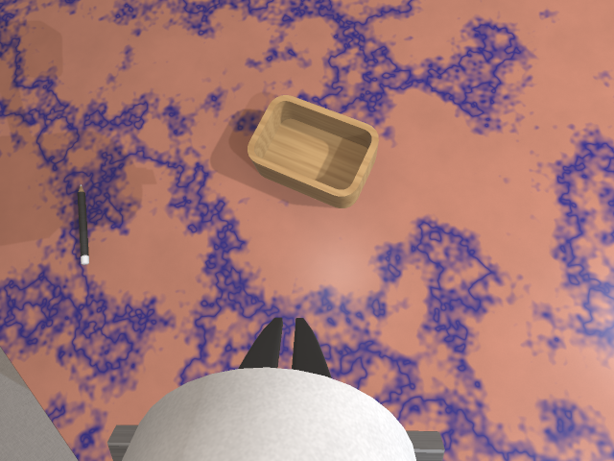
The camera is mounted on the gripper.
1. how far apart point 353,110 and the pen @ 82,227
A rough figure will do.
about 301 millimetres
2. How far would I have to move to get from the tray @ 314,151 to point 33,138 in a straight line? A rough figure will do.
about 318 millimetres
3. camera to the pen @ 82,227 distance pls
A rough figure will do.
about 397 millimetres
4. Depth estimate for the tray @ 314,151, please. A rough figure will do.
about 395 millimetres
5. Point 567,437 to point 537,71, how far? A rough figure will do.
about 337 millimetres
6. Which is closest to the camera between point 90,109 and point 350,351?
point 350,351
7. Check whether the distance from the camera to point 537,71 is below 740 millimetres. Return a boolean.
true
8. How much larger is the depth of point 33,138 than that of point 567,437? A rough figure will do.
about 124 millimetres
